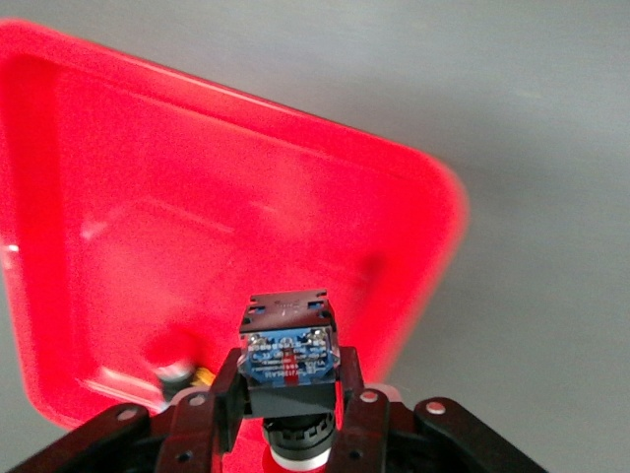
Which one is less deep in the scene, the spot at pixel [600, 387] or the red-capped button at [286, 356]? red-capped button at [286, 356]
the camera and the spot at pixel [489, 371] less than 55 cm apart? yes
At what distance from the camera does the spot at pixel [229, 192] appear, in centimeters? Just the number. 23.4
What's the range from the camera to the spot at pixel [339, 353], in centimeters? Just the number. 14.3
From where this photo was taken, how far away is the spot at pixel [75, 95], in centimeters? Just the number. 21.8
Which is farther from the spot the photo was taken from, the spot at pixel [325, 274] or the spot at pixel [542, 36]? spot at pixel [325, 274]
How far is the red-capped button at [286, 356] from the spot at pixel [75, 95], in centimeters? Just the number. 19.6
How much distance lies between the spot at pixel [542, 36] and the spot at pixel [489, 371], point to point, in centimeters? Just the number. 21.5
